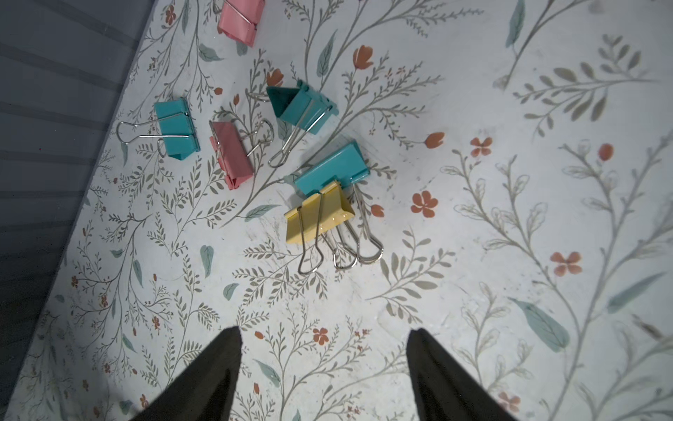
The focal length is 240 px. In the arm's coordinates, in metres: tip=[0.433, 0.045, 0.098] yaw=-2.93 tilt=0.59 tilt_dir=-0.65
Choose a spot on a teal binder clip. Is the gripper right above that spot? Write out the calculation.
Teal binder clip: pixel (174, 119)
Going straight down, the gripper lands at: (374, 276)
Gap right in the picture ≈ -0.188 m
Gap up in the picture ≈ 0.123 m
Picture right, in the arm's axes = (cos(yaw), sin(yaw)) = (cos(-2.93), sin(-2.93)) = (-0.978, -0.210)
Picture up, in the arm's axes = (-sin(yaw), cos(yaw)) = (0.210, -0.978)
Move = gap right · picture right + gap up · picture up = -0.188 · (-0.978, -0.210) + 0.123 · (0.210, -0.978) = (0.210, -0.081) m
Goal = tip + move = (0.433, 0.045) + (0.210, -0.081) = (0.643, -0.036) m
Distance to move = √(0.210² + (-0.081)²) = 0.225 m
Lined up (within 0.02 m)? 0.225 ≥ 0.02, so no
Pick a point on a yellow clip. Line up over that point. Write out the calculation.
Yellow clip: pixel (337, 209)
Going straight down, the gripper lands at: (374, 276)
Gap right in the picture ≈ -0.020 m
Gap up in the picture ≈ 0.047 m
Picture right, in the arm's axes = (cos(yaw), sin(yaw)) = (cos(-2.93), sin(-2.93)) = (-0.978, -0.210)
Picture up, in the arm's axes = (-sin(yaw), cos(yaw)) = (0.210, -0.978)
Move = gap right · picture right + gap up · picture up = -0.020 · (-0.978, -0.210) + 0.047 · (0.210, -0.978) = (0.029, -0.042) m
Goal = tip + move = (0.433, 0.045) + (0.029, -0.042) = (0.462, 0.003) m
Distance to move = √(0.029² + (-0.042)²) = 0.051 m
Already lined up (within 0.02 m)? 0.051 ≥ 0.02, so no
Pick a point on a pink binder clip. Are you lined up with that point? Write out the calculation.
Pink binder clip: pixel (235, 18)
Going straight down, the gripper lands at: (374, 276)
Gap right in the picture ≈ -0.109 m
Gap up in the picture ≈ 0.188 m
Picture right, in the arm's axes = (cos(yaw), sin(yaw)) = (cos(-2.93), sin(-2.93)) = (-0.978, -0.210)
Picture up, in the arm's axes = (-sin(yaw), cos(yaw)) = (0.210, -0.978)
Move = gap right · picture right + gap up · picture up = -0.109 · (-0.978, -0.210) + 0.188 · (0.210, -0.978) = (0.146, -0.161) m
Goal = tip + move = (0.433, 0.045) + (0.146, -0.161) = (0.579, -0.116) m
Distance to move = √(0.146² + (-0.161)²) = 0.217 m
Lined up (within 0.02 m)? 0.217 ≥ 0.02, so no
